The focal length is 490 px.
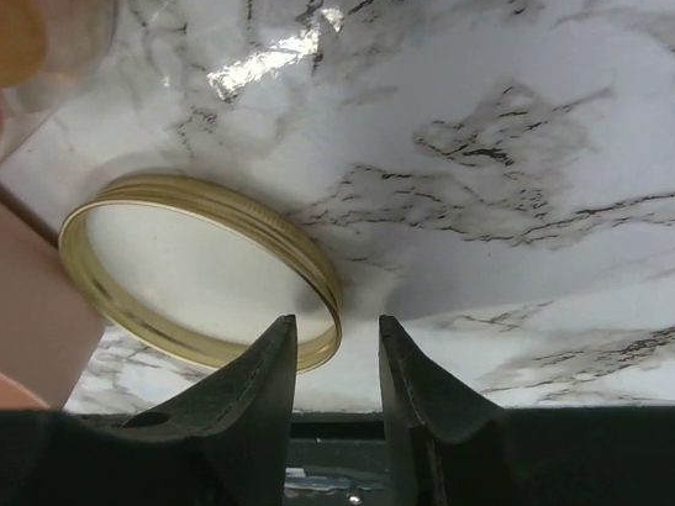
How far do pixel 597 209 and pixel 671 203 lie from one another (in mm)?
14

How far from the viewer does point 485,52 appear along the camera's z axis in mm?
84

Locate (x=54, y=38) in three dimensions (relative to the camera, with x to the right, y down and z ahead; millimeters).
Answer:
(-49, -37, 85)

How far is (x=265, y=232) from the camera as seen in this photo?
0.125 metres

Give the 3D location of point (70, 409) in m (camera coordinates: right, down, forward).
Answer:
(-0.166, 0.098, 0.304)

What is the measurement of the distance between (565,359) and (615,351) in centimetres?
1.5

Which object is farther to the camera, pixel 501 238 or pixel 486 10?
pixel 501 238

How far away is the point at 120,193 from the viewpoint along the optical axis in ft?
0.413

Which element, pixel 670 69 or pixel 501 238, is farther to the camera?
pixel 501 238

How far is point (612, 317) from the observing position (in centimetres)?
12.9

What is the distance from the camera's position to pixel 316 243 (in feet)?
0.436

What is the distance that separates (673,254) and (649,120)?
0.128ft

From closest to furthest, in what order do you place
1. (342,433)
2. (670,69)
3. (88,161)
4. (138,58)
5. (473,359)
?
(670,69) < (138,58) < (88,161) < (473,359) < (342,433)

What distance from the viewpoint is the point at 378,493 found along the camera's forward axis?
0.968ft

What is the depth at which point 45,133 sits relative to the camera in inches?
4.86

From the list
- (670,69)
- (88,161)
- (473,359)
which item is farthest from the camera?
(473,359)

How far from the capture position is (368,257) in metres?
0.133

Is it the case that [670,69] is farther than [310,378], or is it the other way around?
[310,378]

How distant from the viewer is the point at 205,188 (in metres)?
0.124

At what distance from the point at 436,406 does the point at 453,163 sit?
0.051 meters

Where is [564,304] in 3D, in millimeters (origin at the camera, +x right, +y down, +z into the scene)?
(62, 14, 129)

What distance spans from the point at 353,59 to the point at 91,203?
8.0 cm

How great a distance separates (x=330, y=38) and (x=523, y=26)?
0.110 feet
